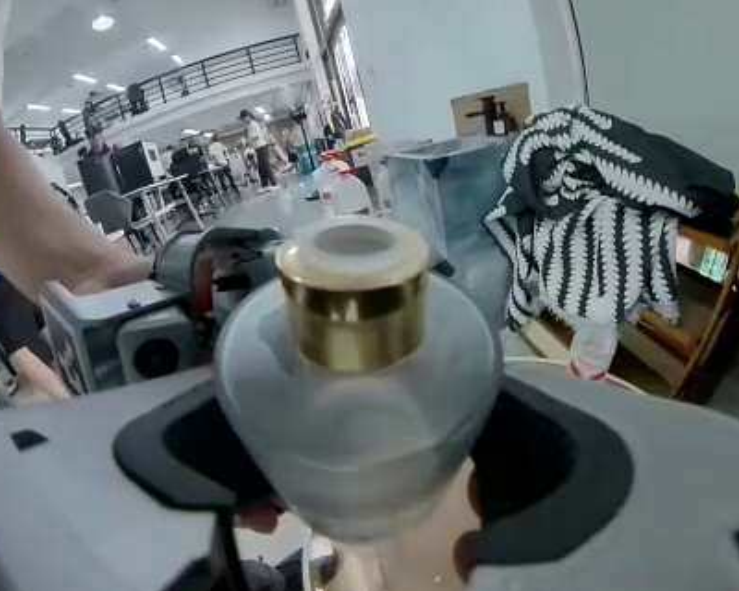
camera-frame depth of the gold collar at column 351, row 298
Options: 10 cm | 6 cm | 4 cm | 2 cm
6 cm
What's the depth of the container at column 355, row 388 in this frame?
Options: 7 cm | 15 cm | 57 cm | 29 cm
7 cm
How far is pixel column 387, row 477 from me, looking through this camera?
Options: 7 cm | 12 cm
7 cm
